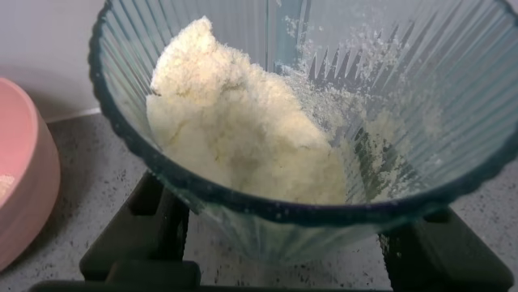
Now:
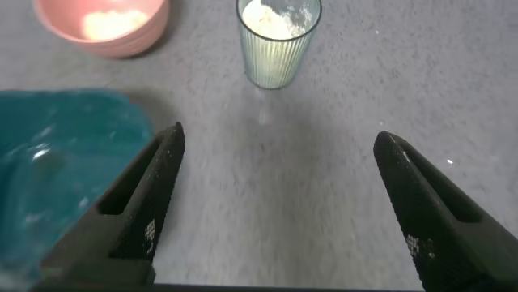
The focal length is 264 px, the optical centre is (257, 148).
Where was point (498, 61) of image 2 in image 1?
out of view
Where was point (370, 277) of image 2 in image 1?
out of view
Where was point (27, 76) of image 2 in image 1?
out of view
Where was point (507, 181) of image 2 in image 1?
out of view
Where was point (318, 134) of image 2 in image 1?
out of view
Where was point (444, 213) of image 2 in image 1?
on the gripper
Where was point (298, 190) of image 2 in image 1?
out of view
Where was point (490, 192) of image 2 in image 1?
out of view
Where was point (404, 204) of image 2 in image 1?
on the gripper
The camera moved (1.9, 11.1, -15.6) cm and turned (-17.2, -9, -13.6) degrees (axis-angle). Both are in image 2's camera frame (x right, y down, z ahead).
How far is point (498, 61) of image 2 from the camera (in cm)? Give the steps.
In image 1: out of view, so can't triangulate
Estimated depth ≈ 36.7 cm
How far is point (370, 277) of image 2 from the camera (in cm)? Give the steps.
In image 1: out of view, so can't triangulate
Estimated depth ≈ 28.6 cm
